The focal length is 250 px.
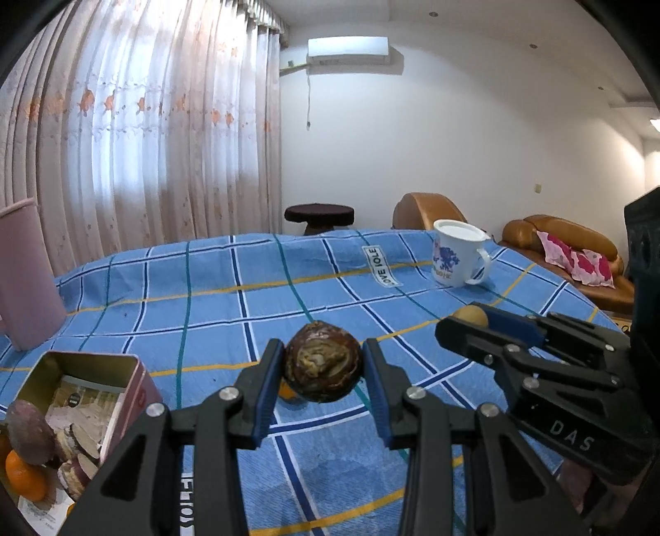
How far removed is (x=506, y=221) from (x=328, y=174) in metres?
2.001

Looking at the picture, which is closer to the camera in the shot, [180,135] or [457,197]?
[180,135]

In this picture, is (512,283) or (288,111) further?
(288,111)

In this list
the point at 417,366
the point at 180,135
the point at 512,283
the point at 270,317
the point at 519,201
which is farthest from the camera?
the point at 519,201

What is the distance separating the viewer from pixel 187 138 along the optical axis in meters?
1.129

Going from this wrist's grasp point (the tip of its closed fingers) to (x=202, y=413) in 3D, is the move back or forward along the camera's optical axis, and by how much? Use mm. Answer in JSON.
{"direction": "back", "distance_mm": 65}

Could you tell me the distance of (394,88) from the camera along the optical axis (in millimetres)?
1871

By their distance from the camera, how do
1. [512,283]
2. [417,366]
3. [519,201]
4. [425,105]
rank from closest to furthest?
[417,366] < [512,283] < [425,105] < [519,201]

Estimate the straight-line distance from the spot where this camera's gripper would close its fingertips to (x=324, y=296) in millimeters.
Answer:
225

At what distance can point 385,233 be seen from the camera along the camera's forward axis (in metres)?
0.467

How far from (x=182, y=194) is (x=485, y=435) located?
1.494 metres

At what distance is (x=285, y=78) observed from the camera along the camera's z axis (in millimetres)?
1978

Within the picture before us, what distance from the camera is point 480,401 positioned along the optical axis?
6.90 inches

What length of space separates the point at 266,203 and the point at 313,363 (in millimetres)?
2279

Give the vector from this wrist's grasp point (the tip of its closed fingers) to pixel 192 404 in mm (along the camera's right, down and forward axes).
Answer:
(-111, 69, 45)

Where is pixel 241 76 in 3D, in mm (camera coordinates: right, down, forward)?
(-643, -1629, 1433)

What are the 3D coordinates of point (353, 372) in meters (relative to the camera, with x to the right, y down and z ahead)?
(0.014, 0.040, 0.107)

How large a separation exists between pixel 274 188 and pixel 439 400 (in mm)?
2488

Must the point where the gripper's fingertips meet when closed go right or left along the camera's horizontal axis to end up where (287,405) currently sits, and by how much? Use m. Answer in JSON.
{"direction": "left", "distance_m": 0.028}

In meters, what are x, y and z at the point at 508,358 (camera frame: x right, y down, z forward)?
(0.080, 0.033, 0.084)

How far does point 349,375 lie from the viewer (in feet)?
0.345

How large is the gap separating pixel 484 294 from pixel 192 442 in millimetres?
439

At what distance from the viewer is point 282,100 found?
2.089 meters

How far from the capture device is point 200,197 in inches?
52.31

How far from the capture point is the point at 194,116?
43.63 inches

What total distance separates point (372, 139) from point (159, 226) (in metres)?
2.036

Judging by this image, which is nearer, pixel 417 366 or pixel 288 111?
pixel 417 366
